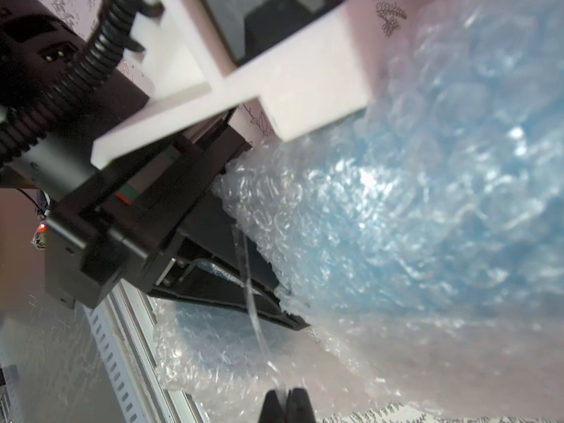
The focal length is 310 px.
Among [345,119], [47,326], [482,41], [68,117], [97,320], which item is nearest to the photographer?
[482,41]

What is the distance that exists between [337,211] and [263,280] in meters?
0.053

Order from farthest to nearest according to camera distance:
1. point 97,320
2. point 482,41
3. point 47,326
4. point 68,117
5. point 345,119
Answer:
point 47,326, point 97,320, point 68,117, point 345,119, point 482,41

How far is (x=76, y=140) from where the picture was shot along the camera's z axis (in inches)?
4.36

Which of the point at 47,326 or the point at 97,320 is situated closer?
the point at 97,320

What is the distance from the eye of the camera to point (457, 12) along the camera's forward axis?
59 mm

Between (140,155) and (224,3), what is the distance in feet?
0.183

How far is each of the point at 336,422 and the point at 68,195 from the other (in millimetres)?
181

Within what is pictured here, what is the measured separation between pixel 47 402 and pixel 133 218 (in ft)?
1.748

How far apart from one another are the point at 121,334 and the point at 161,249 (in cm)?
26.5

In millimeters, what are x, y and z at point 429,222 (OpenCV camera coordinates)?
(29, 2, 62)

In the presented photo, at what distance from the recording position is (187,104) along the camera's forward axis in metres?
0.084

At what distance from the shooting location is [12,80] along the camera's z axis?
107 mm

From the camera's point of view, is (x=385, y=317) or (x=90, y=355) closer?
(x=385, y=317)

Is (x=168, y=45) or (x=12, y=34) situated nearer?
(x=168, y=45)

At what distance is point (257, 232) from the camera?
105 millimetres

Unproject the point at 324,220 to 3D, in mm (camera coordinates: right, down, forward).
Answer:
(11, 2, 82)

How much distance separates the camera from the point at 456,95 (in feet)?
0.187

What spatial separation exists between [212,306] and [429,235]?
11.2 cm

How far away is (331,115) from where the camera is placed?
75 millimetres

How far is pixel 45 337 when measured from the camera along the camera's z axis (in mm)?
447

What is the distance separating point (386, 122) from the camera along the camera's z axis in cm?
6.7

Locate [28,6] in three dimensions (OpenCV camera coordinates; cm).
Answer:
(-9.0, -6.8, 11.7)
